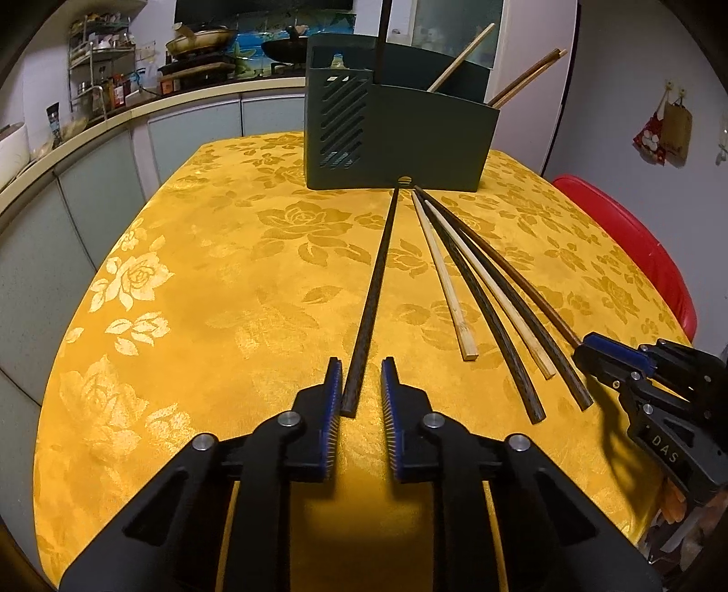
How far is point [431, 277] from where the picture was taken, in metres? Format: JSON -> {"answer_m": 0.188}
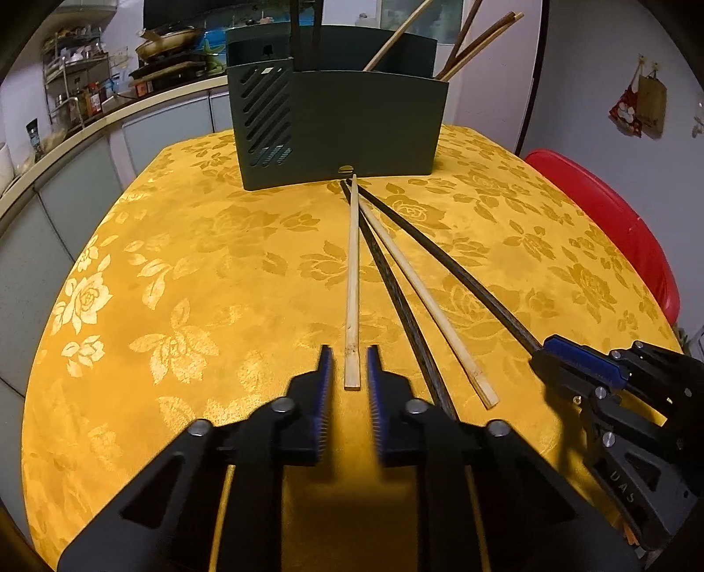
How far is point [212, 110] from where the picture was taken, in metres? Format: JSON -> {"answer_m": 0.687}
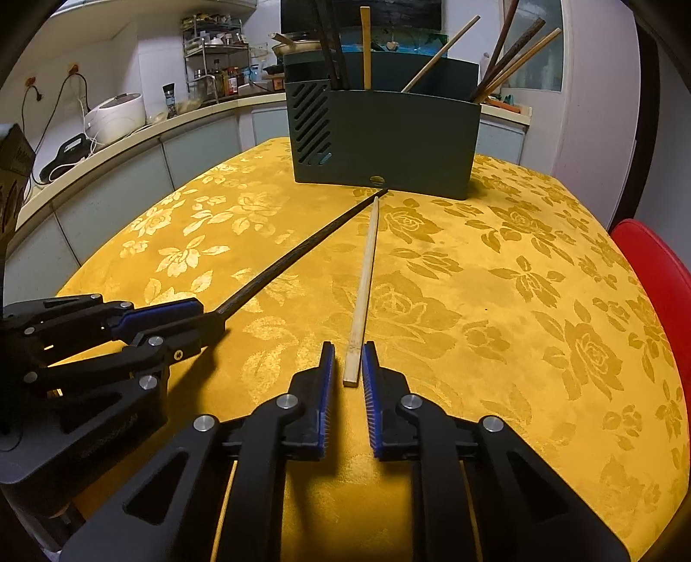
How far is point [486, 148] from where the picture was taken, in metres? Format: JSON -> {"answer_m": 0.793}
